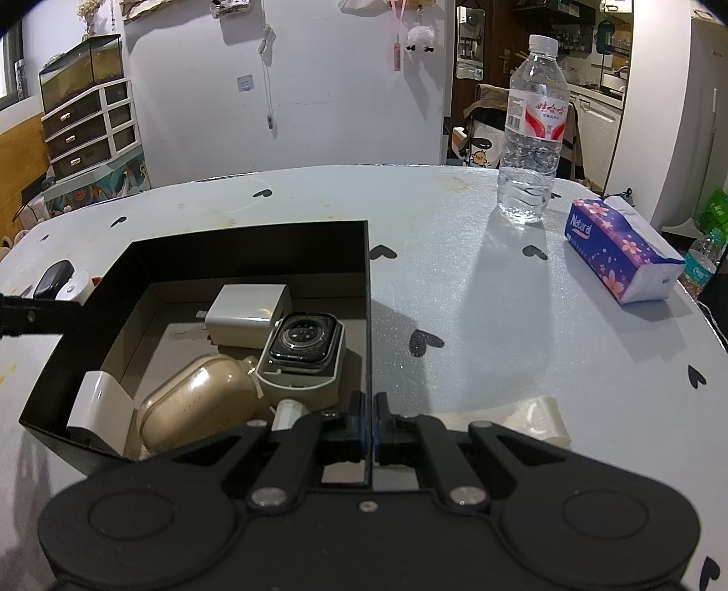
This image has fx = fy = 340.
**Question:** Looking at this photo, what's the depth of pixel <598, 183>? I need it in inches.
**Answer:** About 60.2in.

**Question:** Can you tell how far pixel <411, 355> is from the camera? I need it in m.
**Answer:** About 0.225m.

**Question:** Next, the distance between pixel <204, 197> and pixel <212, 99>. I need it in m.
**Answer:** About 0.785m.

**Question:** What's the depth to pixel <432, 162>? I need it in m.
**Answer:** About 1.111m.

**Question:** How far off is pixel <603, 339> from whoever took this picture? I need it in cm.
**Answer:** About 22.8cm.

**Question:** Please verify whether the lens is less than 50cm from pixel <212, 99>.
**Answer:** No.

